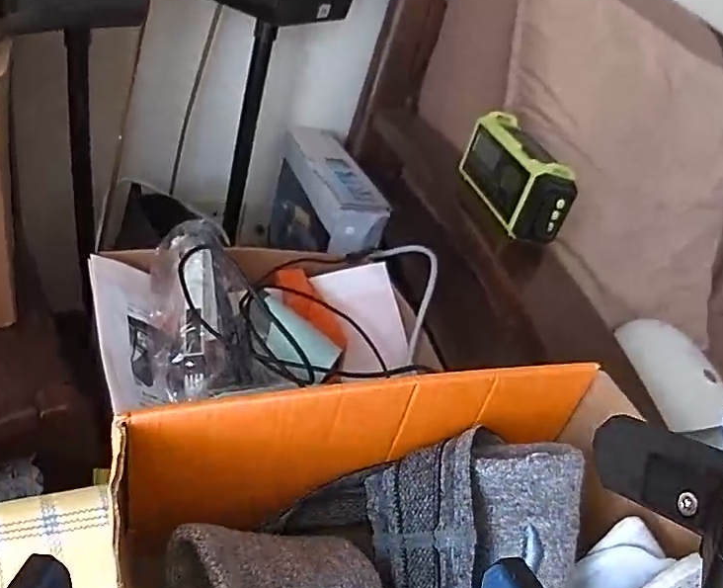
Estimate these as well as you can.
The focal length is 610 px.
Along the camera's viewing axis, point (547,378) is 28.0 cm out.
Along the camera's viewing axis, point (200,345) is 51.5 cm out.
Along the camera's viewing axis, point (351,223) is 77.5 cm out.
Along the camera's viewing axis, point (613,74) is 75.6 cm out.
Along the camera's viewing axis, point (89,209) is 69.6 cm out.
